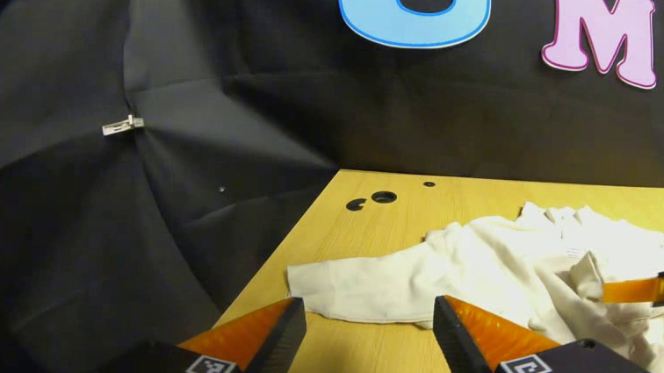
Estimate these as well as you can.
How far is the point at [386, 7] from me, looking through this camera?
16.0in
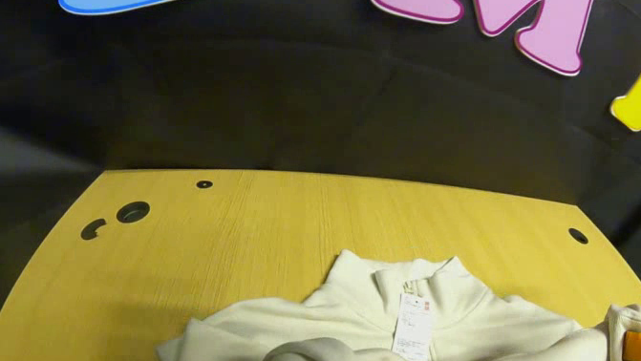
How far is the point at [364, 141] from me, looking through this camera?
19.0in
